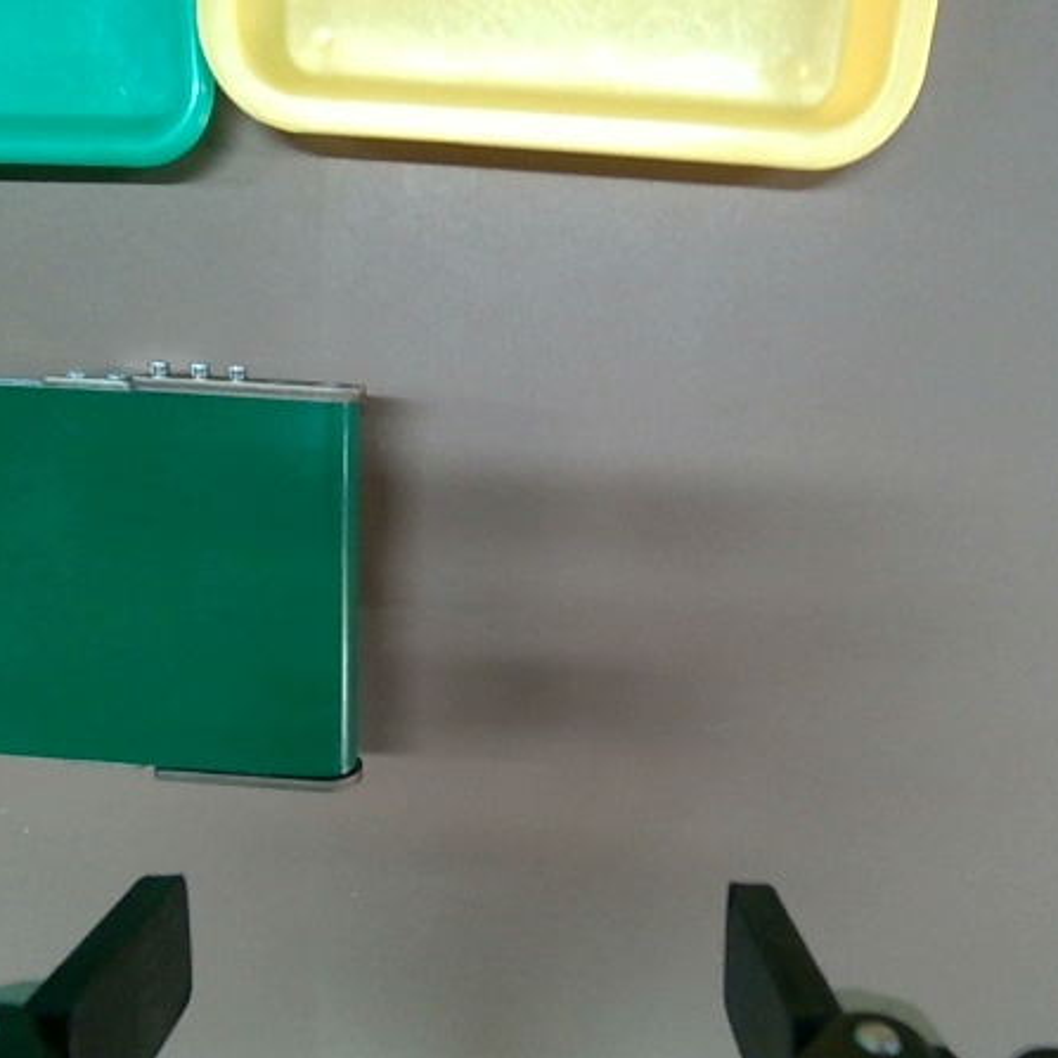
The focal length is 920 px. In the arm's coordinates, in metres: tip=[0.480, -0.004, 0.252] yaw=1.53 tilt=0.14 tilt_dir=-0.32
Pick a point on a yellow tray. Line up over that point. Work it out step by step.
Yellow tray: pixel (796, 84)
Going straight down, the gripper lands at: (517, 564)
Error right in the picture ≈ 0.111 m
Error up in the picture ≈ 0.194 m
Picture right, in the arm's axes = (cos(yaw), sin(yaw)) = (cos(1.53), sin(1.53)) = (0.041, 0.999)
Picture up, in the arm's axes = (-sin(yaw), cos(yaw)) = (-0.999, 0.041)
Move = error right × picture right + error up × picture up = 0.111 × (0.041, 0.999) + 0.194 × (-0.999, 0.041) = (-0.189, 0.119) m
Target = tip + move = (0.480, -0.004) + (-0.189, 0.119) = (0.291, 0.115) m
Distance to move = √((-0.189)² + 0.119²) = 0.223 m
Lined up to begin with (within 0.02 m)? 0.223 ≥ 0.02, so no
